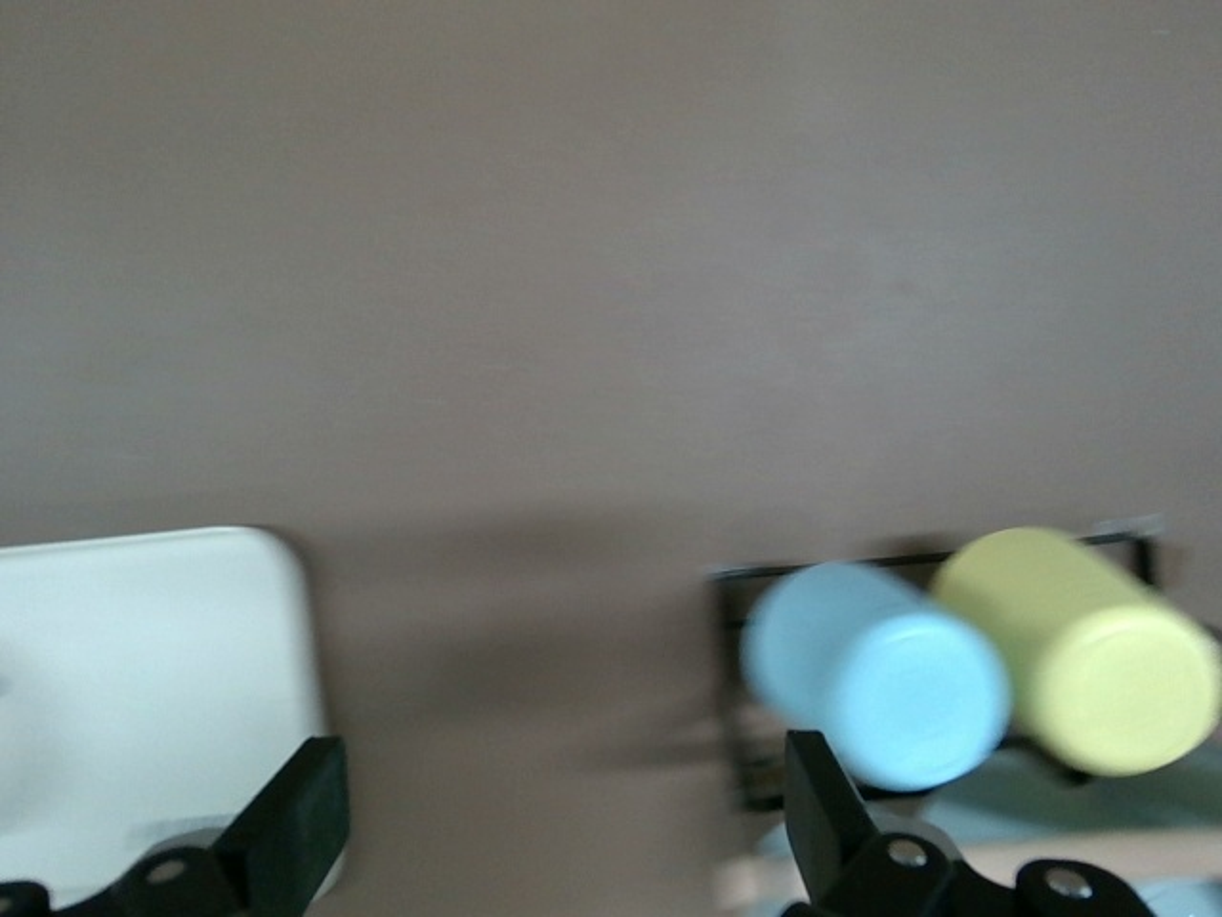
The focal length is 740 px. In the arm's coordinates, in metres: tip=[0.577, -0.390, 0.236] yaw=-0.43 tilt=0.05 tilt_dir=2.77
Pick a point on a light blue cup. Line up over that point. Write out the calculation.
Light blue cup: pixel (850, 654)
Spot straight below the gripper: (622, 541)
Error right in the picture ≈ 0.083 m
Error up in the picture ≈ -0.007 m
Picture right, in the arm's axes = (cos(yaw), sin(yaw)) = (cos(-0.43), sin(-0.43)) = (0.909, -0.417)
Picture up, in the arm's axes = (-sin(yaw), cos(yaw)) = (0.417, 0.909)
Move = error right × picture right + error up × picture up = 0.083 × (0.909, -0.417) + (-0.007) × (0.417, 0.909) = (0.073, -0.041) m
New position = tip + move = (0.577, -0.390) + (0.073, -0.041) = (0.650, -0.431) m
Length of the move = √(0.073² + (-0.041)²) = 0.084 m
Lined up before moving (within 0.02 m)? 0.084 ≥ 0.02, so no
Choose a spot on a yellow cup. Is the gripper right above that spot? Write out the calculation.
Yellow cup: pixel (1114, 673)
Spot straight below the gripper: (622, 541)
Error right in the picture ≈ 0.168 m
Error up in the picture ≈ -0.014 m
Picture right, in the arm's axes = (cos(yaw), sin(yaw)) = (cos(-0.43), sin(-0.43)) = (0.909, -0.417)
Picture up, in the arm's axes = (-sin(yaw), cos(yaw)) = (0.417, 0.909)
Move = error right × picture right + error up × picture up = 0.168 × (0.909, -0.417) + (-0.014) × (0.417, 0.909) = (0.147, -0.083) m
New position = tip + move = (0.577, -0.390) + (0.147, -0.083) = (0.724, -0.473) m
Length of the move = √(0.147² + (-0.083)²) = 0.169 m
Lined up (within 0.02 m)? 0.169 ≥ 0.02, so no
